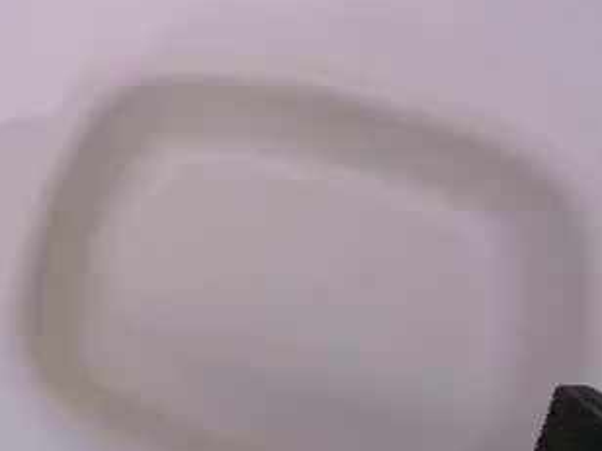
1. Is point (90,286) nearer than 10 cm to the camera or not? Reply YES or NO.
NO
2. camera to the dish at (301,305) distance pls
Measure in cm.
28.9 cm
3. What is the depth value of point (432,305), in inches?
11.5 in
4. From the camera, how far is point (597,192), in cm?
31.5 cm
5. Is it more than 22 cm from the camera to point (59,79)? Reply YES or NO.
YES
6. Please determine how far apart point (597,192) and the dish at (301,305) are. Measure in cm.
12.3 cm
